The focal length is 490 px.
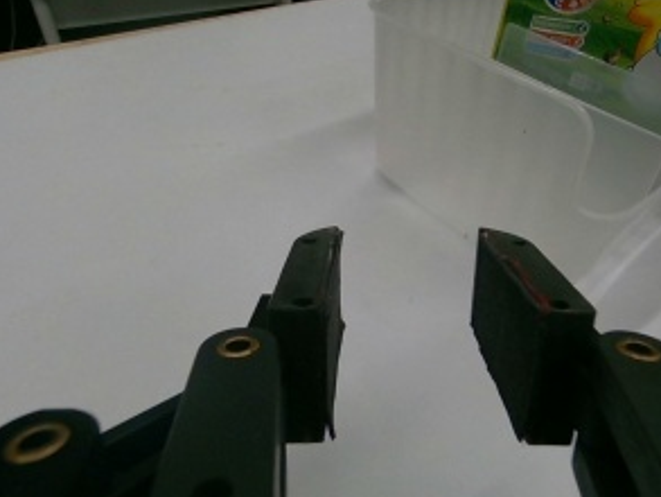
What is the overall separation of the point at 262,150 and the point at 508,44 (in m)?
0.159

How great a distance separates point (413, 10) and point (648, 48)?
12.1 centimetres

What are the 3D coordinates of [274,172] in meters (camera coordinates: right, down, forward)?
(-0.031, -0.043, 0.278)

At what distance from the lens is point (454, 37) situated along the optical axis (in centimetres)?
27.1

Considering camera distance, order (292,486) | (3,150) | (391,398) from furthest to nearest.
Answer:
(3,150)
(391,398)
(292,486)

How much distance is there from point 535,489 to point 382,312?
0.282 feet

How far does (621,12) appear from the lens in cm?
23.9

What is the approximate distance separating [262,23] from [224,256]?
29.2cm

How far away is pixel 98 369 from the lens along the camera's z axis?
18.8cm

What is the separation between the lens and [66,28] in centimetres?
148.6

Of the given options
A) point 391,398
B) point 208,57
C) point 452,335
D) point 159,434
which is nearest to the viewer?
point 159,434

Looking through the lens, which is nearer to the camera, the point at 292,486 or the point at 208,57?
the point at 292,486

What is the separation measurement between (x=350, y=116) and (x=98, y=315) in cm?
19.9

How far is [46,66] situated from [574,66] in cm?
35.5

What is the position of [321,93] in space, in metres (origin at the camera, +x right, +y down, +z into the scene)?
(-0.006, -0.110, 0.347)

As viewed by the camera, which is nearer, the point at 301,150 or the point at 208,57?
the point at 301,150

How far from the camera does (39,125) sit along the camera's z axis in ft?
1.001

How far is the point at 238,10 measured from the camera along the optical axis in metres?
1.771

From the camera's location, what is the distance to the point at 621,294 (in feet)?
0.720

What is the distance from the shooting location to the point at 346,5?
0.484 m

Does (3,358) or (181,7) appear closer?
(3,358)

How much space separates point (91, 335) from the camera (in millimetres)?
198

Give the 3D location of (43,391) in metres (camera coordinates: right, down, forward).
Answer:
(-0.102, 0.051, 0.181)
